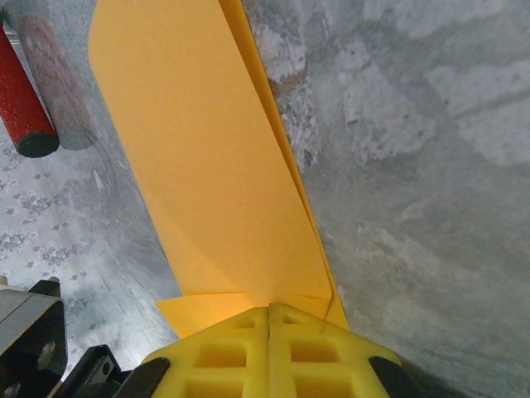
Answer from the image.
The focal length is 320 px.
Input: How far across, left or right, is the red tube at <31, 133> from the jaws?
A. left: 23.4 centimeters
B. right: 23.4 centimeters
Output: A
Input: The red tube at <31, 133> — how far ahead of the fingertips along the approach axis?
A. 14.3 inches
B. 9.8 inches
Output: B
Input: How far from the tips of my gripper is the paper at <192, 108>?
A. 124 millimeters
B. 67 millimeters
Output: B
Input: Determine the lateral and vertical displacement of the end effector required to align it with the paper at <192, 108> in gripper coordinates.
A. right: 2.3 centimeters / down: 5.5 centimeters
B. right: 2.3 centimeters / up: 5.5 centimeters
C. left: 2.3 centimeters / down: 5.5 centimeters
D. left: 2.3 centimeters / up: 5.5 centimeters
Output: D
